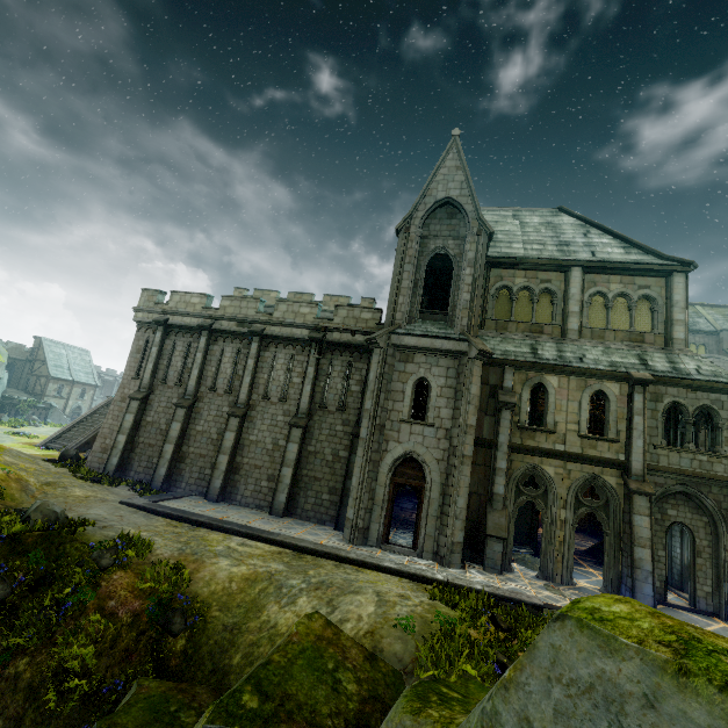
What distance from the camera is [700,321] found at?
4859 centimetres

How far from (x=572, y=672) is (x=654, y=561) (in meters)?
13.5

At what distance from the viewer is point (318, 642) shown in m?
6.94

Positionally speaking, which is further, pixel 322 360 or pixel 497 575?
pixel 322 360

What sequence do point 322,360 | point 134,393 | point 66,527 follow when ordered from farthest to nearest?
1. point 134,393
2. point 322,360
3. point 66,527

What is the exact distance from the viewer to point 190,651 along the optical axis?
28.6ft

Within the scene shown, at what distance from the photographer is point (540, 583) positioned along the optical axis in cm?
1373

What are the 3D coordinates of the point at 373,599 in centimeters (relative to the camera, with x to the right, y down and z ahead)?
(23, 606, 952)

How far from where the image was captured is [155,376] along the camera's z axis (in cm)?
2124

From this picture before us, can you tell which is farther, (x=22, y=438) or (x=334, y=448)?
(x=22, y=438)

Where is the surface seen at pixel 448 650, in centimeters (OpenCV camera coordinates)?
(170, 575, 743)

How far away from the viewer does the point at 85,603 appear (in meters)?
8.97

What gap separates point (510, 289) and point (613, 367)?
5826mm

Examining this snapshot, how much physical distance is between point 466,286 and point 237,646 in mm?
14765

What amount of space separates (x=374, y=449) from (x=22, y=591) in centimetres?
1110

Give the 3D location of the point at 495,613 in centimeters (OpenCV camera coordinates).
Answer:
(344, 657, 975)

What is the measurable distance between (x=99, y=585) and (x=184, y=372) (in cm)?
1303

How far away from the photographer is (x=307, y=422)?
60.1 ft

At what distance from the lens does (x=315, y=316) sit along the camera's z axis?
19897 mm

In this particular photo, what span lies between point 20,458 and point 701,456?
29.4 meters

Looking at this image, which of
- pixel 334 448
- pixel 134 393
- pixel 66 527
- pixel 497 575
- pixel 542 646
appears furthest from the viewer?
pixel 134 393

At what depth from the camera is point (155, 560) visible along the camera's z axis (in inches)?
426

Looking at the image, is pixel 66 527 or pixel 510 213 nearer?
pixel 66 527
